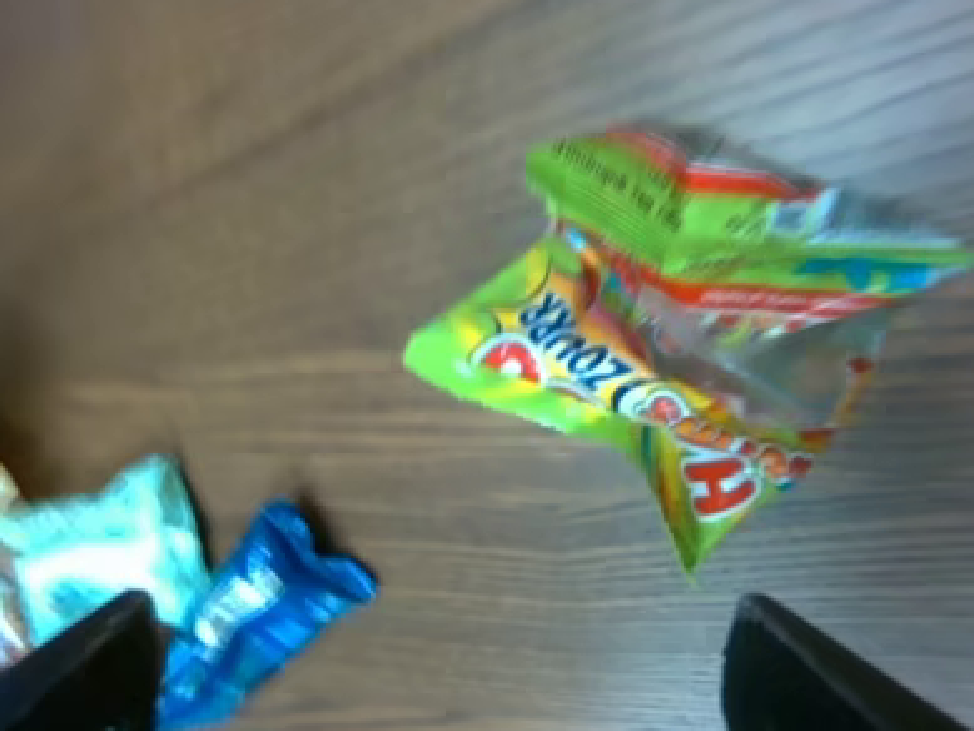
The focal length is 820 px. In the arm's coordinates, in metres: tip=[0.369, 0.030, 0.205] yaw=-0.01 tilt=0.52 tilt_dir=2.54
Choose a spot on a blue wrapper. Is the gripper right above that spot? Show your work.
Blue wrapper: pixel (286, 589)
Where the gripper would land: (677, 386)
Gap right in the image ≈ -0.161 m
Gap up in the image ≈ -0.109 m
Image right, in the arm's axes = (cos(yaw), sin(yaw)) = (cos(-0.01), sin(-0.01)) = (1.000, -0.010)
Image up, in the arm's axes = (-sin(yaw), cos(yaw)) = (0.010, 1.000)
Move = gap right * image right + gap up * image up = -0.161 * (1.000, -0.010) + (-0.109) * (0.010, 1.000) = (-0.162, -0.107) m
Goal = tip + move = (0.369, 0.030) + (-0.162, -0.107) = (0.207, -0.077) m
Distance to move = sqrt((-0.162)^2 + (-0.107)^2) = 0.194 m
Lined up (within 0.02 m)? 0.194 >= 0.02, so no
